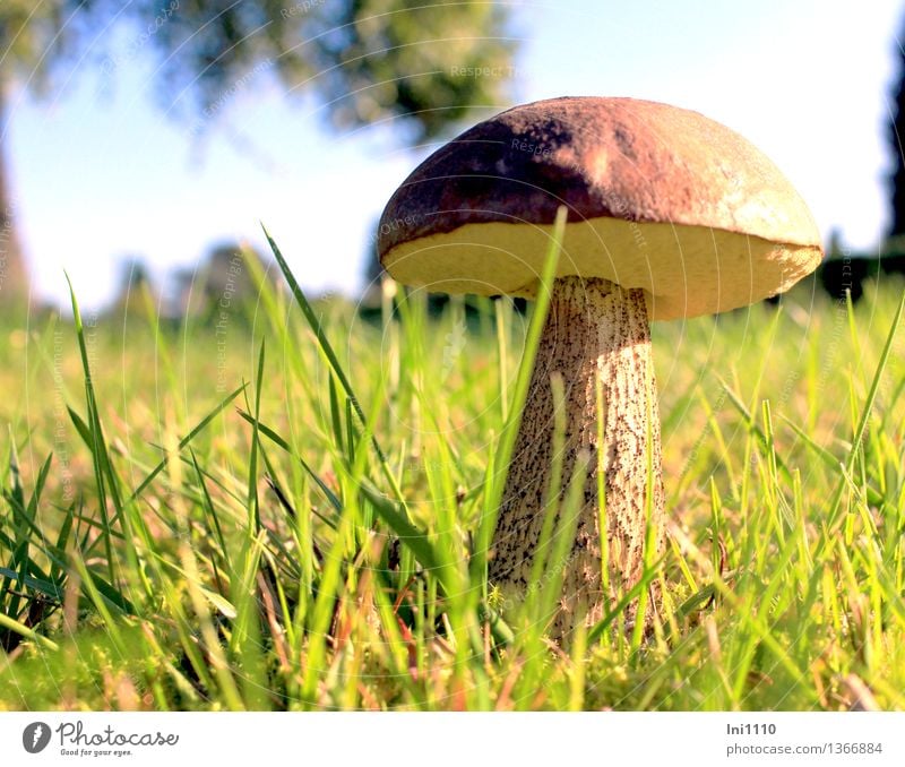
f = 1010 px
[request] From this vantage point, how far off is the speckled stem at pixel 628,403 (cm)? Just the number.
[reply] 25.3
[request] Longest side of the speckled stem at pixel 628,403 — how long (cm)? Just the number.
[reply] 8.9
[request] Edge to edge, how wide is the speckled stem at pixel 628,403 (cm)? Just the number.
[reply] 3.6
